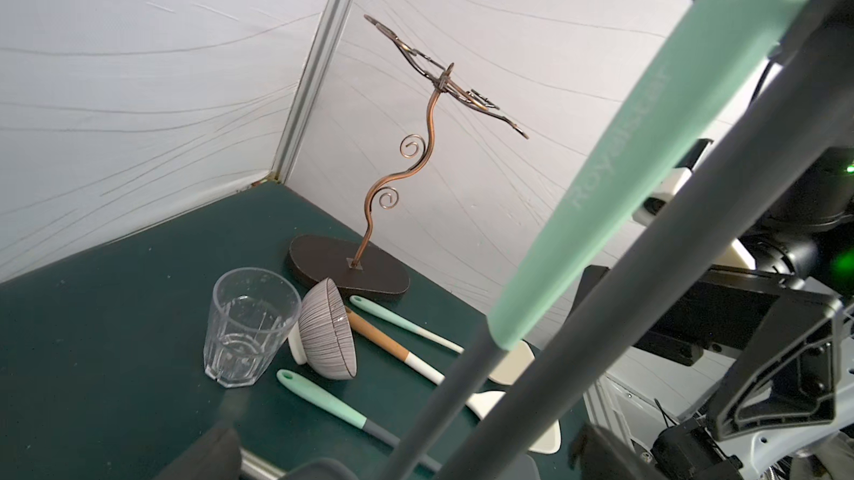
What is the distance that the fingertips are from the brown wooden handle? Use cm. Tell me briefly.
About 41.7 centimeters from the brown wooden handle.
